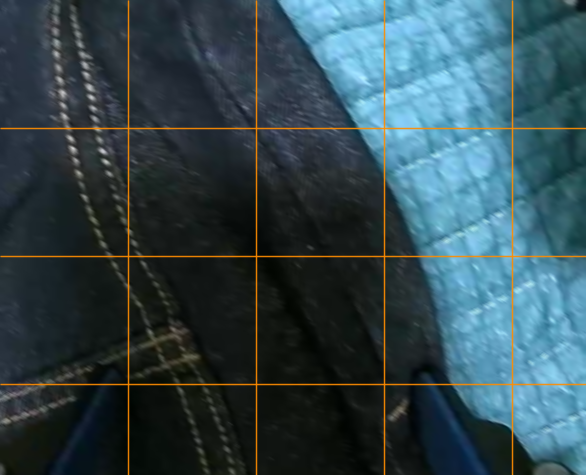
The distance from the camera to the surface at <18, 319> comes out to 4.7 in.
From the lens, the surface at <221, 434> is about 4.5 in away.
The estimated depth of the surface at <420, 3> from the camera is 4.9 in.
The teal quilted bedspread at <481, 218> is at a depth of 4.7 in.
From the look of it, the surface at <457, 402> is 3.8 in from the camera.
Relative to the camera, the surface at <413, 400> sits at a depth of 4.3 in.
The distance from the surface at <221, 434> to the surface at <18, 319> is 2.4 in.
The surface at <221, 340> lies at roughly 4.6 in from the camera.
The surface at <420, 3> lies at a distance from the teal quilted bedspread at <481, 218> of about 2.4 in.
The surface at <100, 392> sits 3.9 in from the camera.
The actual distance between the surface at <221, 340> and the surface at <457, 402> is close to 2.2 in.
